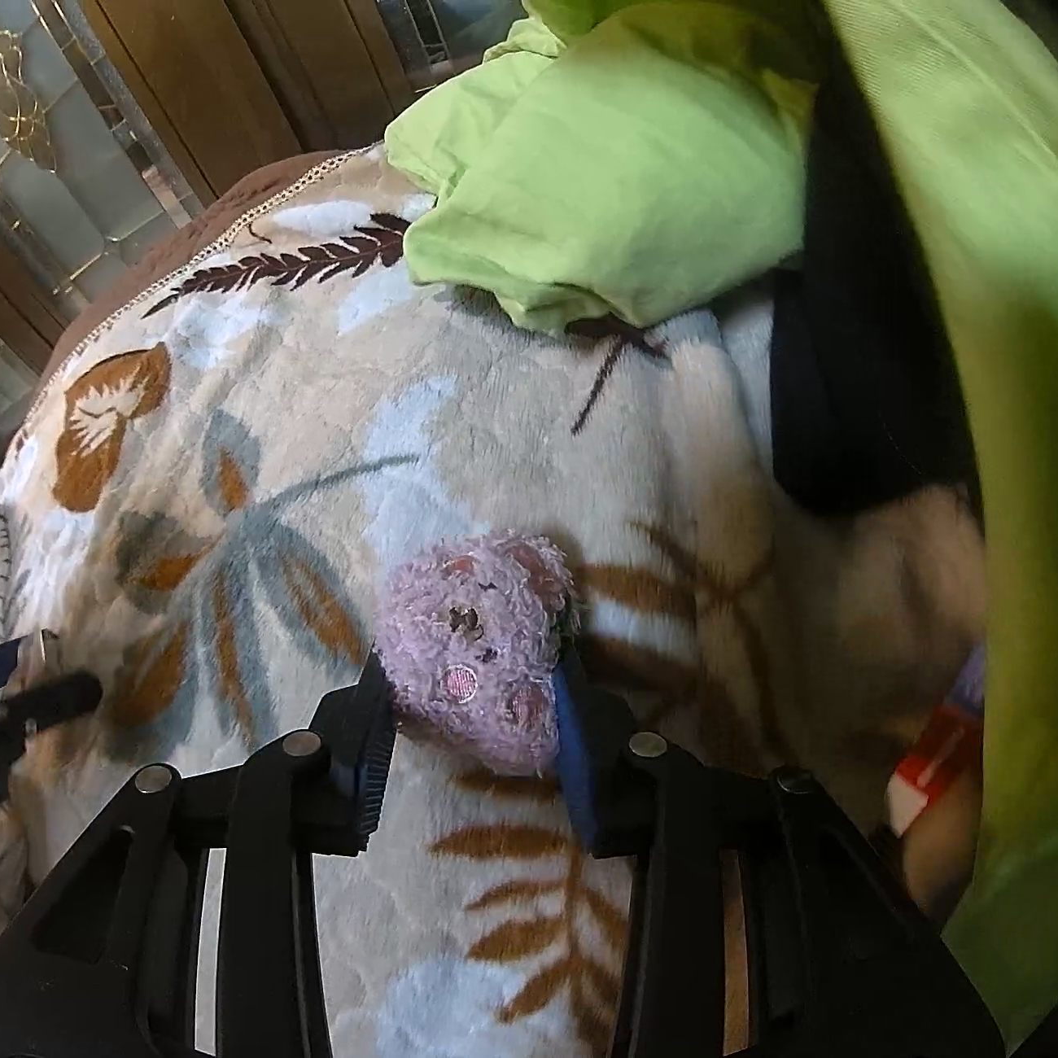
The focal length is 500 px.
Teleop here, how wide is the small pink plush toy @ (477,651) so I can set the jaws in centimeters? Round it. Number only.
4

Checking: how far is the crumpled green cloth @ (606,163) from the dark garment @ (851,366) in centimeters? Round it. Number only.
8

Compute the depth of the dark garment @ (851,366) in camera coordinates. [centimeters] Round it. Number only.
10

